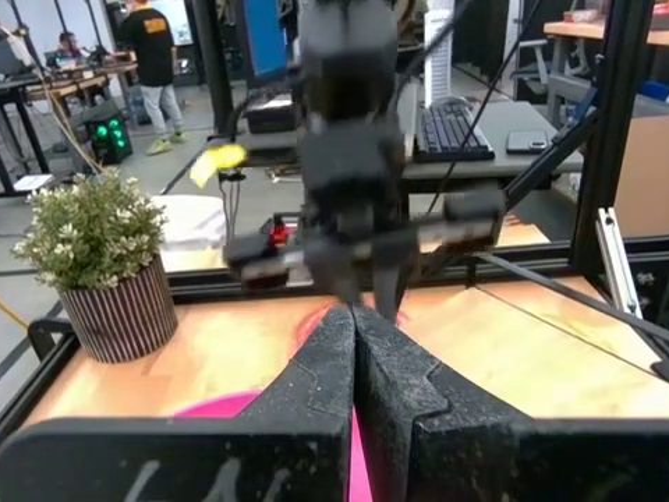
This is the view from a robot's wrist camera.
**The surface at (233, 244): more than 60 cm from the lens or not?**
nope

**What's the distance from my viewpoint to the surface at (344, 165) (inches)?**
about 10.3 in

